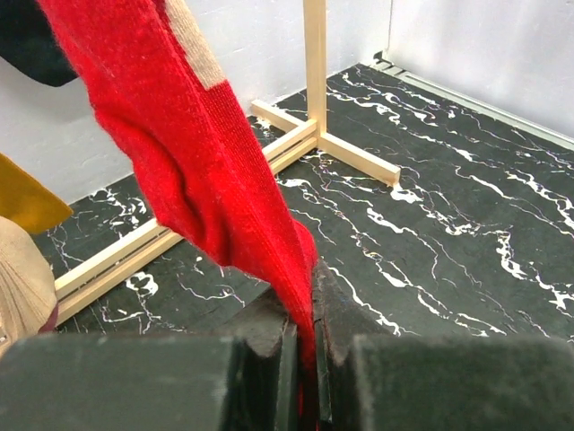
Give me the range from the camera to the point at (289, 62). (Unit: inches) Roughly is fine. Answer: 25
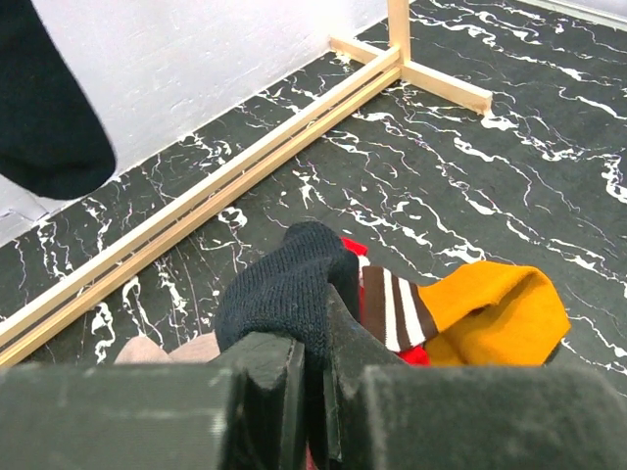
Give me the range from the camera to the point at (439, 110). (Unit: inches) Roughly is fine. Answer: 20
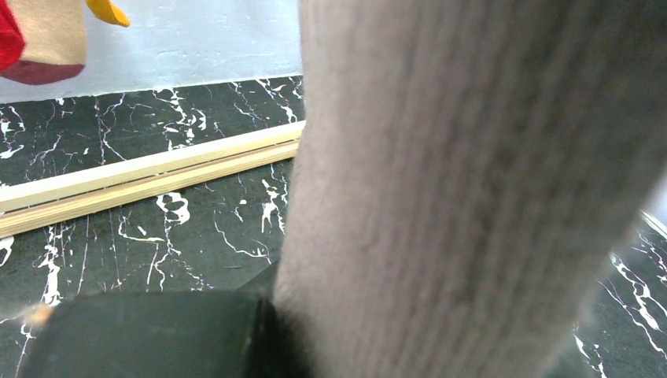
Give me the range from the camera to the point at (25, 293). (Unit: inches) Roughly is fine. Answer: 10
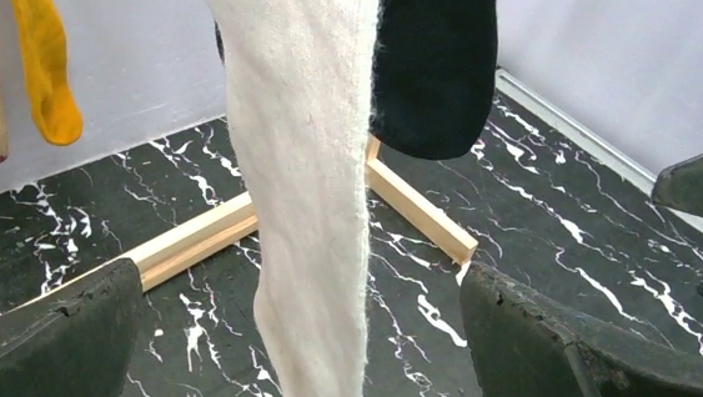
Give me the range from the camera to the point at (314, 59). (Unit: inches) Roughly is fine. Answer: 4
